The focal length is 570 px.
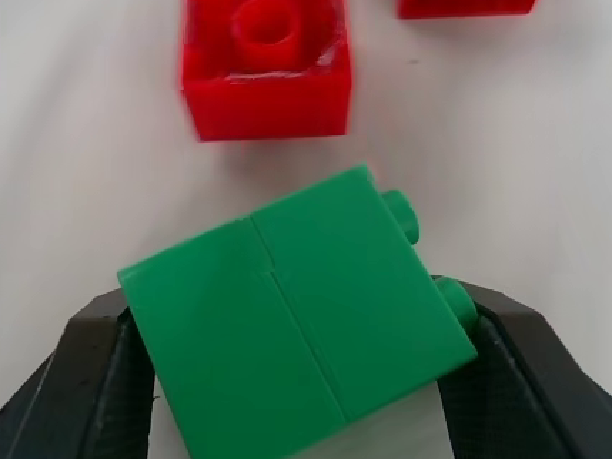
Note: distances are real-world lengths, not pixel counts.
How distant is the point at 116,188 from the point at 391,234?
0.211 feet

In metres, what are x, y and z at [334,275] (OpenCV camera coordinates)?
(0.004, 0.007, 0.082)

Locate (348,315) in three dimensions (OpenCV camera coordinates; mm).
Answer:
(6, 12, 79)

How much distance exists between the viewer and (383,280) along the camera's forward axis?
0.267ft

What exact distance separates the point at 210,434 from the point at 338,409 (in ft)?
0.057

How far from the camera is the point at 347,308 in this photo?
8.0 centimetres

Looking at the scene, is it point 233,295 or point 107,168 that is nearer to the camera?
point 233,295

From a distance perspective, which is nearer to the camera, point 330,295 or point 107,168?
point 330,295

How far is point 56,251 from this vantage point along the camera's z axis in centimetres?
11.4

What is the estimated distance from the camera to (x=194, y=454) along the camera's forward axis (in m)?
0.072

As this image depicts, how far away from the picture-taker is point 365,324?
79 mm

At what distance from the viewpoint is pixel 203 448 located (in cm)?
7.2

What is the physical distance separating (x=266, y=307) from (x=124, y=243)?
0.048 m

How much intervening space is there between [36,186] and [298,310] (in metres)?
0.073

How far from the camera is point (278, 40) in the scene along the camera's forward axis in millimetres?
110

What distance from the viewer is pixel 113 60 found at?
13.1cm

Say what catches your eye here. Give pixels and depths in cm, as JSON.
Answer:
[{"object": "red brick", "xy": [266, 42], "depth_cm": 11.1}]
